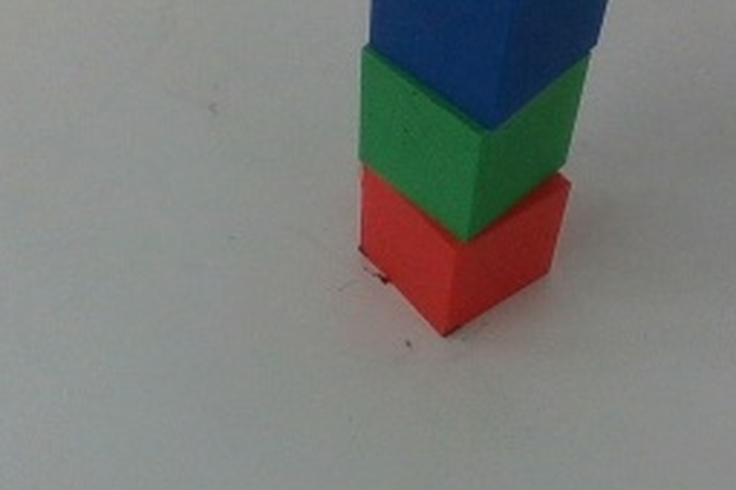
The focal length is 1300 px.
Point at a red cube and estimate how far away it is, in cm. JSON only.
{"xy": [466, 249], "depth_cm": 42.4}
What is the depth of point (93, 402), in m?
0.45
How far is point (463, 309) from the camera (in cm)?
45.7
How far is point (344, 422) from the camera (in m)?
0.44
